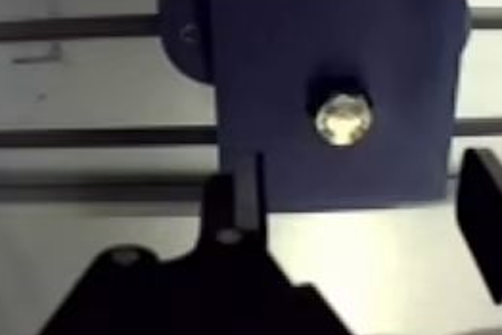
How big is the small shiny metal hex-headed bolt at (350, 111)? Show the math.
Physical size ≈ 1.7 cm
Endpoints: (325, 138), (365, 97)
Apparent size = √((365 − 325)² + (138 − 97)²) = 57 px
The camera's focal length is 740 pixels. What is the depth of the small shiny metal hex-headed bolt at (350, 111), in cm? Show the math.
Distance from the camera = focal length × physical size / apparent size = 740 × 1.7 / 57 = 22.1 cm
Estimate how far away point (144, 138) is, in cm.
31.2
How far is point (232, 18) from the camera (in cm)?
20.7
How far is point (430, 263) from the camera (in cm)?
32.9
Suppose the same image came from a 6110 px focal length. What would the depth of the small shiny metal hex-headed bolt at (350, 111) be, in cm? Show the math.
Distance from the camera = focal length × physical size / apparent size = 6110 × 1.7 / 57 = 182.2 cm
